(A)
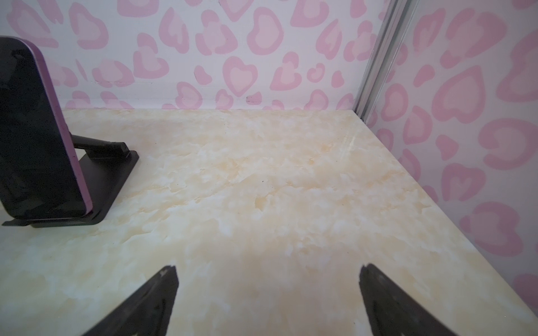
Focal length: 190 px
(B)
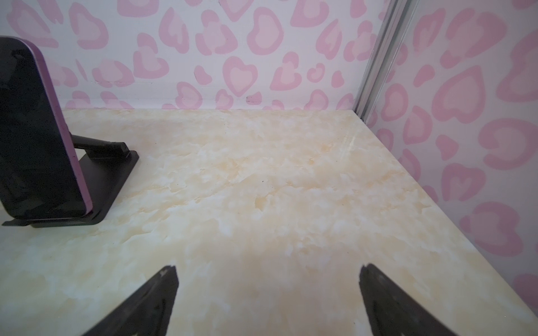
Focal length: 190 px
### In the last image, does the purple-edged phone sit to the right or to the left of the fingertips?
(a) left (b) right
a

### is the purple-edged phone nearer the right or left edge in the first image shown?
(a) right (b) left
b

